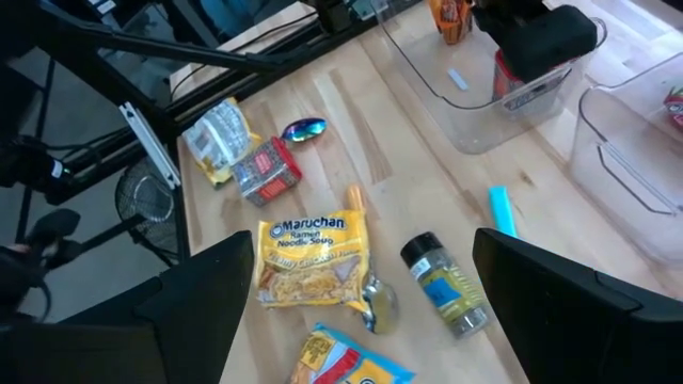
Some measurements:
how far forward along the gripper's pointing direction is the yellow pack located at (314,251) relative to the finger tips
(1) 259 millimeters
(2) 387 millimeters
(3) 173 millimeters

(1)

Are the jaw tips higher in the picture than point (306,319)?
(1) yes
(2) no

(1)

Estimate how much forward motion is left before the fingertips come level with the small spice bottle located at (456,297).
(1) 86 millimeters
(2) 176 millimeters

(2)

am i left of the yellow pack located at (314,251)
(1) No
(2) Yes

(1)

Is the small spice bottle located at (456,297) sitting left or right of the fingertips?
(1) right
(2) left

(1)

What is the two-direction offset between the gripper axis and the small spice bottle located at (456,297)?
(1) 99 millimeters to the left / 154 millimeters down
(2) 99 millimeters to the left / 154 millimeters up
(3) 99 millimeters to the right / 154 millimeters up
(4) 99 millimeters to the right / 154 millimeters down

(4)

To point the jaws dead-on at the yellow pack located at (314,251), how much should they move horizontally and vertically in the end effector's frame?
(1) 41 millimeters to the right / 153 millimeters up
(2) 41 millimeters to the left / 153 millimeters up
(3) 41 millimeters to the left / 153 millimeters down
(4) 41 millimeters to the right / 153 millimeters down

(3)

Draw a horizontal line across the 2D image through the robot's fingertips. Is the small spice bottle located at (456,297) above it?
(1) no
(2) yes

(1)

